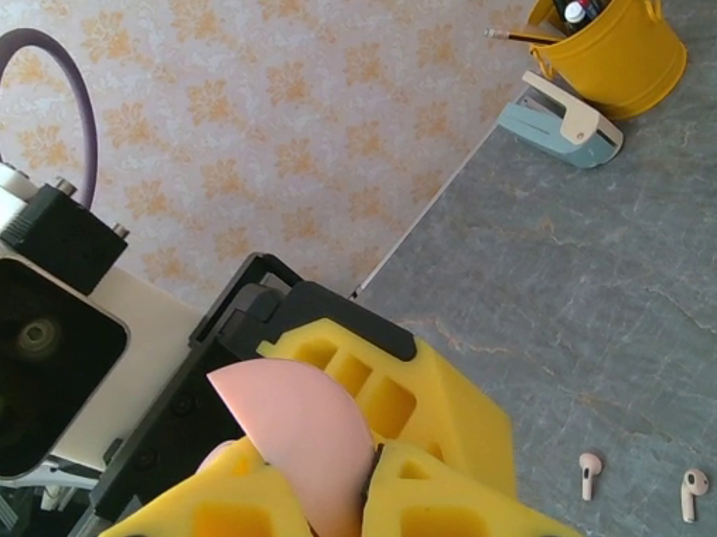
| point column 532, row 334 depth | 507 mm |
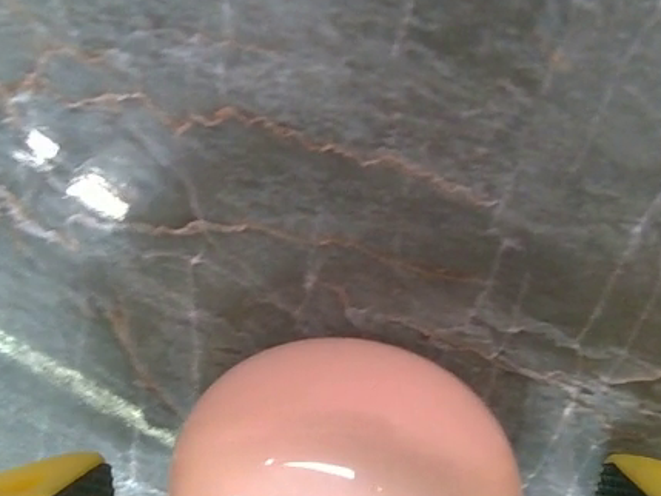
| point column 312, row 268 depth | 83 mm |
